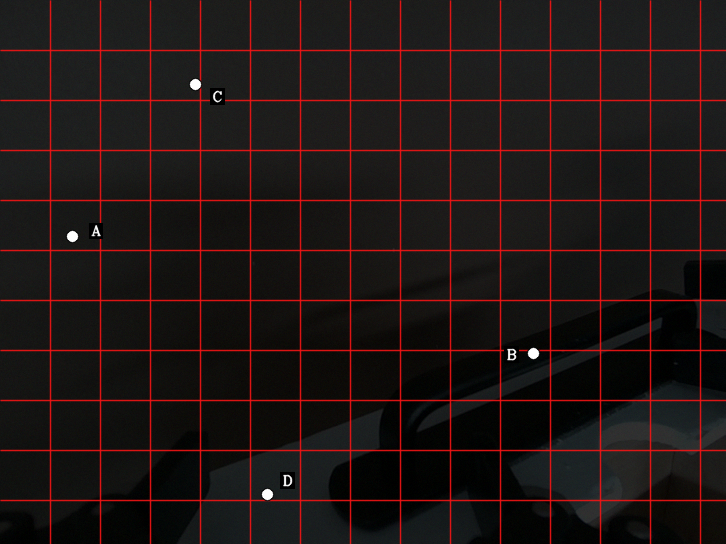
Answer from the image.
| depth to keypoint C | 8.7 in. |
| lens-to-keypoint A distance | 8.5 in. |
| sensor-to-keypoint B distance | 6.6 in. |
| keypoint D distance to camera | 6.1 in. |
